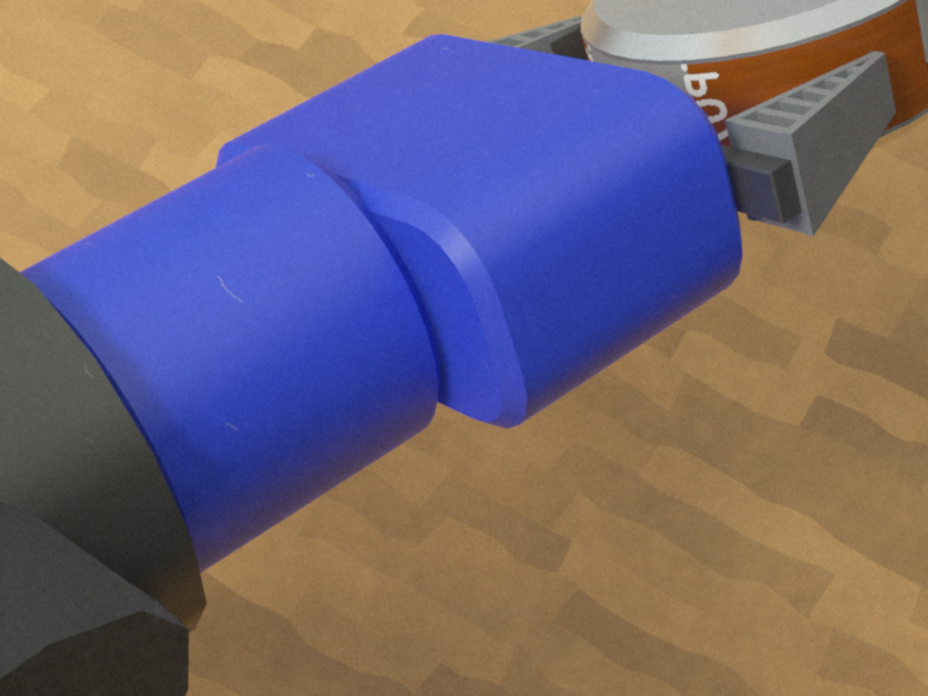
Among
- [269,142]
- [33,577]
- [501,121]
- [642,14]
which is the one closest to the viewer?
[33,577]

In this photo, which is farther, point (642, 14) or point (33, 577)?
point (642, 14)

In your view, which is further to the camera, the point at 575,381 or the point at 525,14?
the point at 525,14

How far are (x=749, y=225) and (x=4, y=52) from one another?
0.817ft

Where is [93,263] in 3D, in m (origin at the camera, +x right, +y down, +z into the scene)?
(-0.067, -0.015, 0.329)

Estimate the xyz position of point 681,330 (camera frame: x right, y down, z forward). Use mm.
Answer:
(65, -5, 552)

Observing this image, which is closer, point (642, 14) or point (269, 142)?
point (269, 142)

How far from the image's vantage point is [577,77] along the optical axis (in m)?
0.363

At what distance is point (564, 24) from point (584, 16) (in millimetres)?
20

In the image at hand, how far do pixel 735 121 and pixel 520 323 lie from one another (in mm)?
64

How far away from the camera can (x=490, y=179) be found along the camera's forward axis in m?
0.333

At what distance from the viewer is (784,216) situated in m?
0.351

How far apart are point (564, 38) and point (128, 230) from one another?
0.144 meters

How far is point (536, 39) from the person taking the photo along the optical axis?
1.432ft

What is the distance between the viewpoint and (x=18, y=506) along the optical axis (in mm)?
296

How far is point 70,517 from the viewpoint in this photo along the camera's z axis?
0.300 meters

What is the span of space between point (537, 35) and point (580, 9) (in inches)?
6.55

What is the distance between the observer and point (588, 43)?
412 millimetres

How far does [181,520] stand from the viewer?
0.312 metres

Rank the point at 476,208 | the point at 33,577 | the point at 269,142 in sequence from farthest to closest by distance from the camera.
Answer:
the point at 269,142 → the point at 476,208 → the point at 33,577

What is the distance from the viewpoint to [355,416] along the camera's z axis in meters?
0.339

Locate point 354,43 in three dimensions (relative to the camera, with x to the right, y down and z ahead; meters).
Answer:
(-0.036, -0.100, 0.601)
